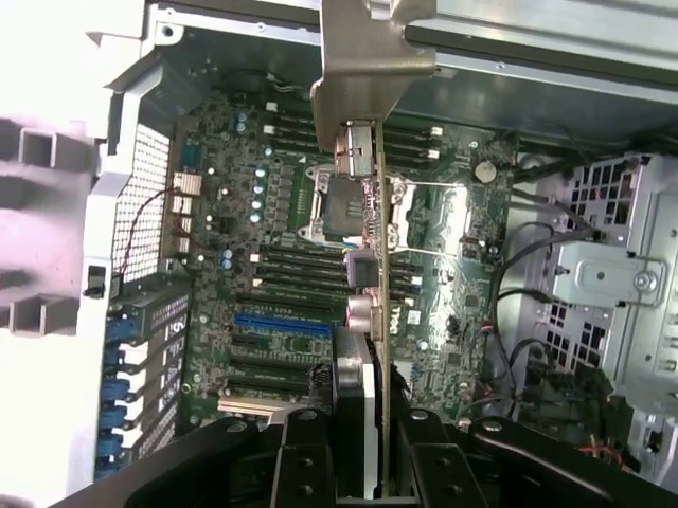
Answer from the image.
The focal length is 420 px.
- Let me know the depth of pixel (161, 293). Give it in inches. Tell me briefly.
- Roughly 13 in.
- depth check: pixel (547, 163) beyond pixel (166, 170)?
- Yes.
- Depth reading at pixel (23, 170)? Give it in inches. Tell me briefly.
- 15 in from the camera.
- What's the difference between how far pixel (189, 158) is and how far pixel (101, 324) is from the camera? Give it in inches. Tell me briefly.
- Estimated 5 in.
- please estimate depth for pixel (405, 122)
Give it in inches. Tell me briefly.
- 15 in, roughly.
